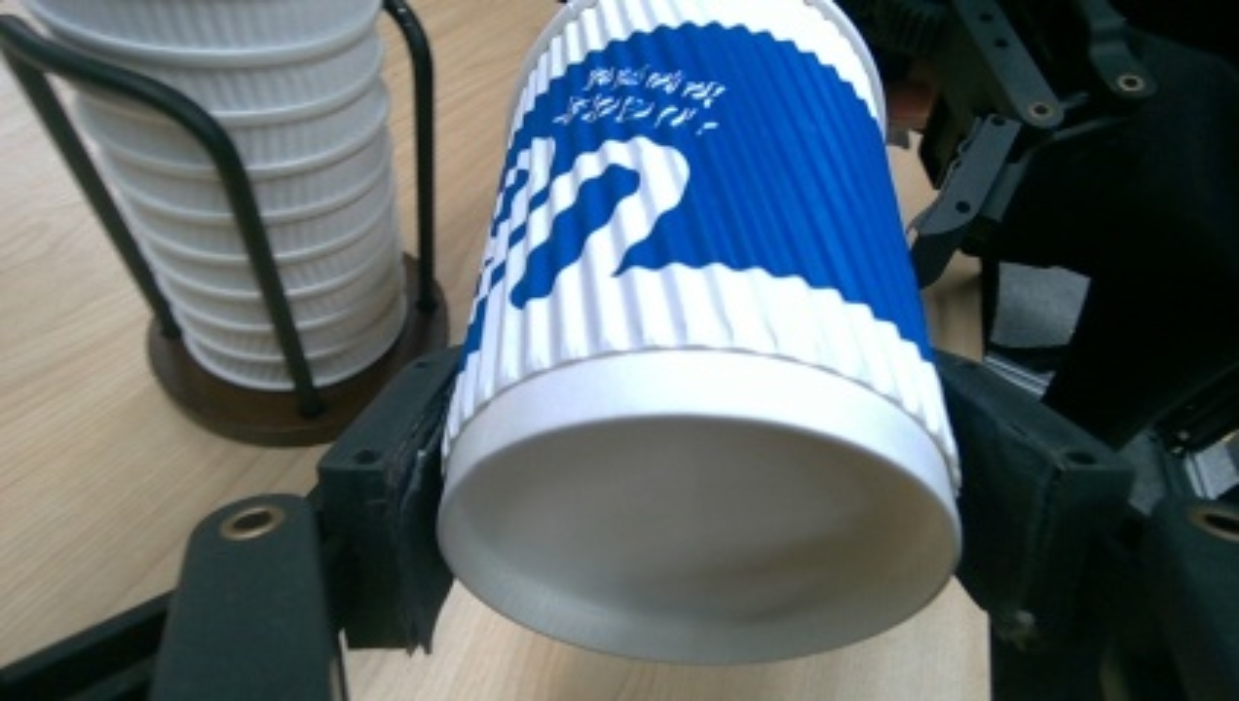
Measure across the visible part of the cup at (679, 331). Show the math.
True size ≈ 5.1 cm
Opposite edges: (469, 331), (924, 331)
Apparent size = 924 - 469 = 455 px
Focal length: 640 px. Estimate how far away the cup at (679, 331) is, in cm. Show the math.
Depth = focal length * true size / apparent size = 640 * 5.1 / 455 = 7.2 cm
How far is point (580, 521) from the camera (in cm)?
7.2
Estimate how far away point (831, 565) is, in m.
0.075
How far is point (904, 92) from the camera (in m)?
0.196
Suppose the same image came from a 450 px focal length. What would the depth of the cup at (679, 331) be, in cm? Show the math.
Depth = focal length * true size / apparent size = 450 * 5.1 / 455 = 5.0 cm
